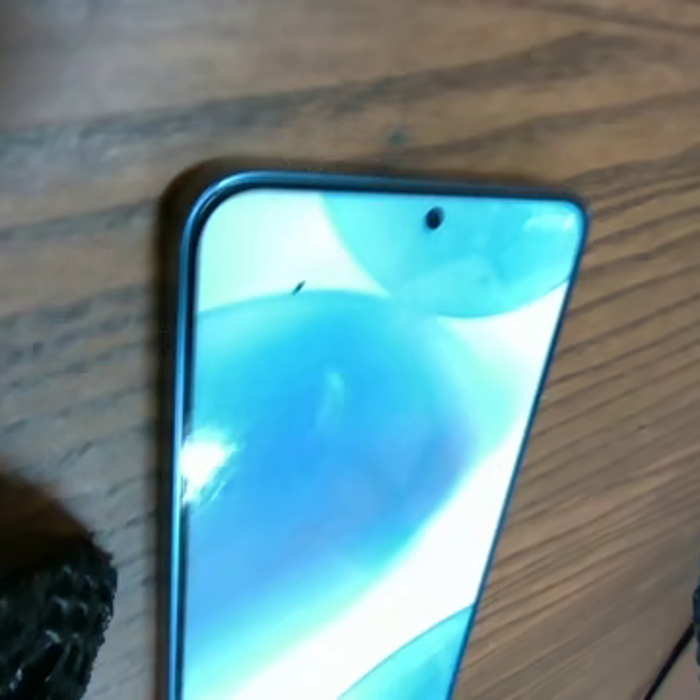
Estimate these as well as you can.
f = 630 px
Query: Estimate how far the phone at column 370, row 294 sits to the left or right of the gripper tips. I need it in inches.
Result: left 0.2 inches
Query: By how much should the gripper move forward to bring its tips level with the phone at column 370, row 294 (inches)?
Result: 0.7 inches
